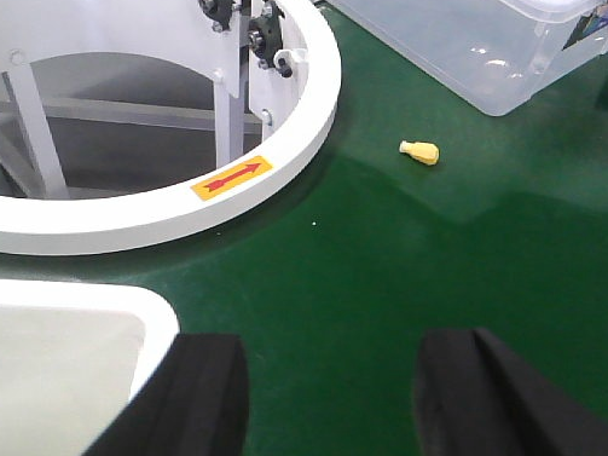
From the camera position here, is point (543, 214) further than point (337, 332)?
Yes

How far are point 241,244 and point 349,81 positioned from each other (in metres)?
0.30

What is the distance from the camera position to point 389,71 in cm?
78.7

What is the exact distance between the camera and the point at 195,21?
967 millimetres

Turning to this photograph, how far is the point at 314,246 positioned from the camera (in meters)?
0.59

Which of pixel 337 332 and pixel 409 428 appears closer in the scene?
pixel 409 428

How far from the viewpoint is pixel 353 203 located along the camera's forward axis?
63.3 cm

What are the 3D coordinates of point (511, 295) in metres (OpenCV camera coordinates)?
(0.198, 0.065, 0.569)

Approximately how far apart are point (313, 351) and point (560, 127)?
0.44 metres

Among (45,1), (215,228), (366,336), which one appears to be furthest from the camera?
(45,1)

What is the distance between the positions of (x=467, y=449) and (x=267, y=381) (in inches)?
16.78

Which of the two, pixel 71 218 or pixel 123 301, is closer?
pixel 123 301

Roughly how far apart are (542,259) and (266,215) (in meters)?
0.28

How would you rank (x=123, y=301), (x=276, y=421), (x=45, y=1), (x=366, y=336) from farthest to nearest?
(x=45, y=1)
(x=366, y=336)
(x=276, y=421)
(x=123, y=301)

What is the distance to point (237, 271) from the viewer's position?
0.57m

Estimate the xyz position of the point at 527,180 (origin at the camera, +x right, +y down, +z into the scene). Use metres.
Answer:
(0.253, -0.053, 0.672)

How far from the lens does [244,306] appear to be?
541 millimetres

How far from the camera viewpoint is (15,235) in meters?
0.53

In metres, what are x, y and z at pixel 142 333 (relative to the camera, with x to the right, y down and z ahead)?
(-0.072, 0.047, 0.275)

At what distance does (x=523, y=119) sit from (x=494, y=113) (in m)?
0.04

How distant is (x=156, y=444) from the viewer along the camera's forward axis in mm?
81

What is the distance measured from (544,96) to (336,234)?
0.37 metres

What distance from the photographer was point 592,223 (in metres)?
0.64
